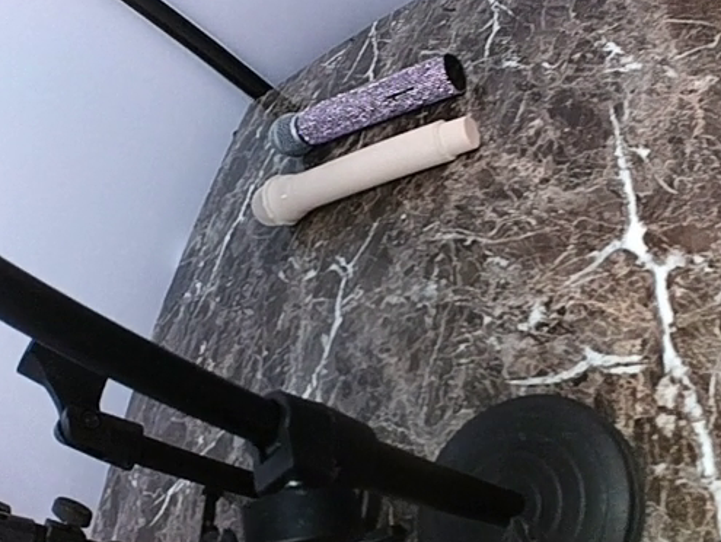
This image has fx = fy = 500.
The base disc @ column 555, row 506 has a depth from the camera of 18.2 cm.
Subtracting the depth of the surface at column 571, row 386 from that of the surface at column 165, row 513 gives 19.0 cm.
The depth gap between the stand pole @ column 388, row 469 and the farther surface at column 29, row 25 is 43.7 cm.
